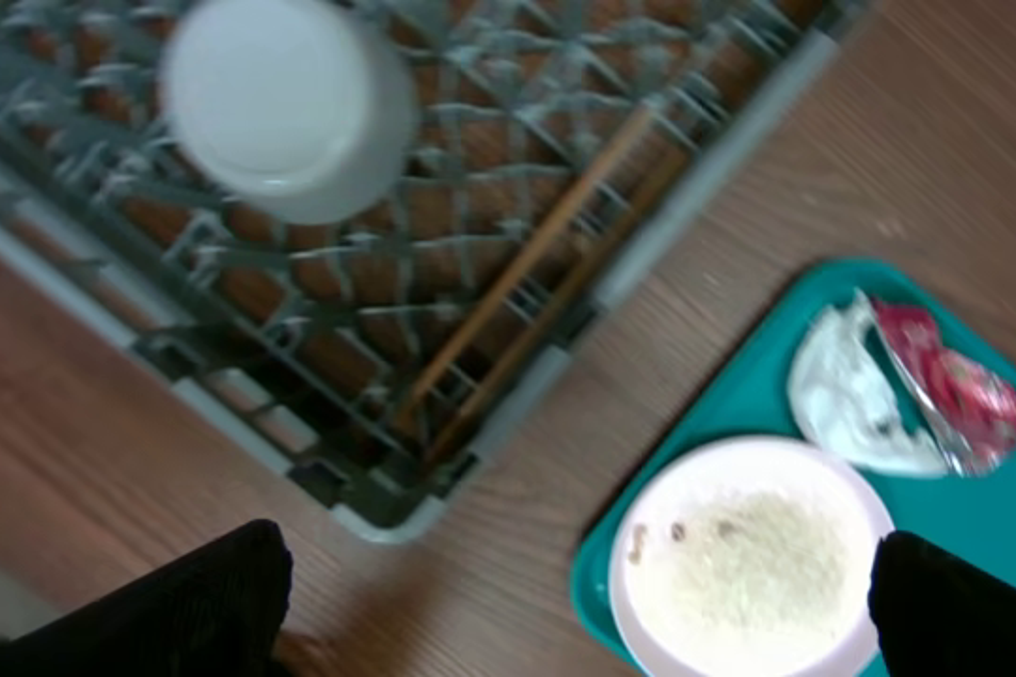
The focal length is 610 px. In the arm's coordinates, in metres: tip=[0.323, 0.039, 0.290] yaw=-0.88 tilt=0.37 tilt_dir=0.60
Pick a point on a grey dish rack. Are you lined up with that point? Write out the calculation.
Grey dish rack: at (300, 326)
Spot straight below the gripper: (565, 372)
Error right in the picture ≈ -0.161 m
Error up in the picture ≈ 0.014 m
Picture right, in the arm's axes = (cos(yaw), sin(yaw)) = (cos(-0.88), sin(-0.88)) = (0.637, -0.771)
Picture up, in the arm's axes = (-sin(yaw), cos(yaw)) = (0.771, 0.637)
Move = error right · picture right + error up · picture up = -0.161 · (0.637, -0.771) + 0.014 · (0.771, 0.637) = (-0.092, 0.133) m
Target = tip + move = (0.323, 0.039) + (-0.092, 0.133) = (0.231, 0.172) m
Length of the move = √((-0.092)² + 0.133²) = 0.162 m
Lined up (within 0.02 m)? 0.162 ≥ 0.02, so no
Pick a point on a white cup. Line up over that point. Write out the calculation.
White cup: at (290, 102)
Spot straight below the gripper: (565, 372)
Error right in the picture ≈ -0.129 m
Error up in the picture ≈ 0.123 m
Picture right, in the arm's axes = (cos(yaw), sin(yaw)) = (cos(-0.88), sin(-0.88)) = (0.637, -0.771)
Picture up, in the arm's axes = (-sin(yaw), cos(yaw)) = (0.771, 0.637)
Move = error right · picture right + error up · picture up = -0.129 · (0.637, -0.771) + 0.123 · (0.771, 0.637) = (0.013, 0.178) m
Target = tip + move = (0.323, 0.039) + (0.013, 0.178) = (0.336, 0.217) m
Length of the move = √(0.013² + 0.178²) = 0.178 m
Lined up to begin with (within 0.02 m)? 0.178 ≥ 0.02, so no
